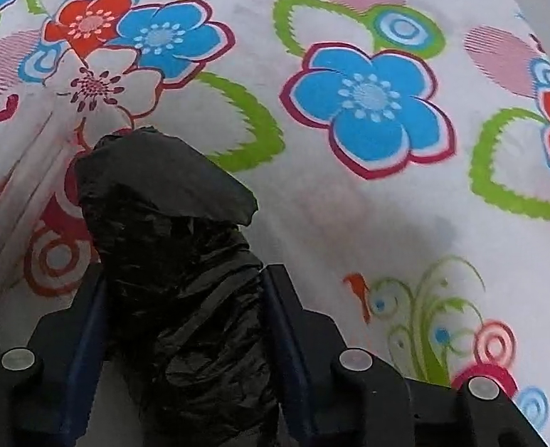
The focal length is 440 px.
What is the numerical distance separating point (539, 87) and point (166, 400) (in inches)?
9.30

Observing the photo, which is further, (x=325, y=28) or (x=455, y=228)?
(x=325, y=28)

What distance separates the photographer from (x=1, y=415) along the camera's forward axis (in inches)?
2.28

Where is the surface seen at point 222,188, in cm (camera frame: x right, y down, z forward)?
(-1.4, -0.9, 11.8)

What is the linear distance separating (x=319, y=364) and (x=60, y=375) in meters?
0.050

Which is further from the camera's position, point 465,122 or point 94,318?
point 465,122

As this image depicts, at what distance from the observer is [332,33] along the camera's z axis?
0.713ft

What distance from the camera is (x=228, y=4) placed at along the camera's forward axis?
0.230m

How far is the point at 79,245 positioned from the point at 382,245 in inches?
4.30

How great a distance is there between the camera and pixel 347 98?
0.631 feet

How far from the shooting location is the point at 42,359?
0.242 ft

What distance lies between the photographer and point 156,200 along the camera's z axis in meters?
0.100

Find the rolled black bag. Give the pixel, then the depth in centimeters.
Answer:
(183, 291), 10.5 centimeters

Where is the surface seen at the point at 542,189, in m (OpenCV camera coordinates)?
(0.122, -0.010, 0.171)

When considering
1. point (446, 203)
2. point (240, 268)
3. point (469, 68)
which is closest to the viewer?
point (240, 268)

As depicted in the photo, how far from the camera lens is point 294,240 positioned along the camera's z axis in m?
0.154

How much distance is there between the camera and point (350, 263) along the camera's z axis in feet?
0.494
